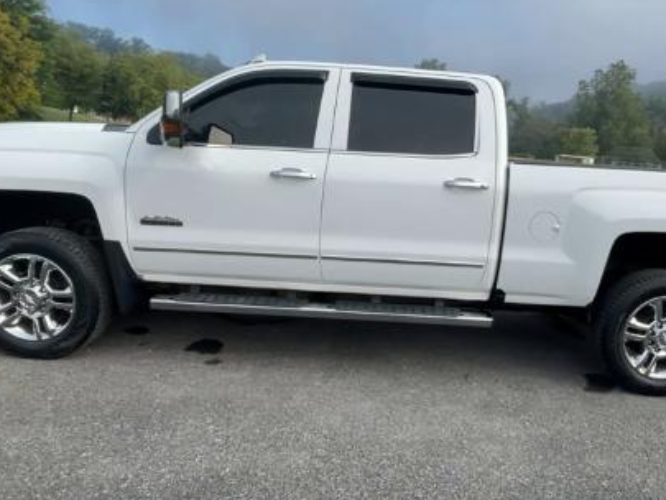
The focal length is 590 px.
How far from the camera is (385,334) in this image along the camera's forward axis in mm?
4760

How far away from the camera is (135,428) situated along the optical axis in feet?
10.3

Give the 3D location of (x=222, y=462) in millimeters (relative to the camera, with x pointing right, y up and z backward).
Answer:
(-510, -996, -2852)

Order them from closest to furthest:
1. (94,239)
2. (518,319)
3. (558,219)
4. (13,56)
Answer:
(558,219)
(94,239)
(518,319)
(13,56)

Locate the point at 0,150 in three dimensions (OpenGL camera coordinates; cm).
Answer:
(-209, 63, -390)

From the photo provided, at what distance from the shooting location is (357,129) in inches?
149

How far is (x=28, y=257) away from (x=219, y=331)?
1.42m

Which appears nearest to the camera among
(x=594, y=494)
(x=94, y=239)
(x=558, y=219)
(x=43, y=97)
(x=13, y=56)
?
(x=594, y=494)

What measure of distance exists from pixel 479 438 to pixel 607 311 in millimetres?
1286

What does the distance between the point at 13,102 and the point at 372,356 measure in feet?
193

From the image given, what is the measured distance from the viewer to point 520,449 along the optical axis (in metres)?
3.04

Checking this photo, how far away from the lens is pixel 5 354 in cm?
409

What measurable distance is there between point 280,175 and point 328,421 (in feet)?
4.91

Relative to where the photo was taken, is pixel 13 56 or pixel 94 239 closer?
pixel 94 239

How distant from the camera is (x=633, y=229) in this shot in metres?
3.54

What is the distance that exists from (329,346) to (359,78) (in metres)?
1.93

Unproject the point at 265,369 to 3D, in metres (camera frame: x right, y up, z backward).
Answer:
(-0.43, -0.78, -3.95)

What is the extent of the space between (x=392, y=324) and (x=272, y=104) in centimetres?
215

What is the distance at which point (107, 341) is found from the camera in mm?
4409

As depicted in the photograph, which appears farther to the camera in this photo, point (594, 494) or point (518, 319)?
point (518, 319)

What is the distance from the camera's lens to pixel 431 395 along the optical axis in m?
3.66

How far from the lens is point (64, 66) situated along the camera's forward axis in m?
81.6

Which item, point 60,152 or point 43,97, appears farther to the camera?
point 43,97
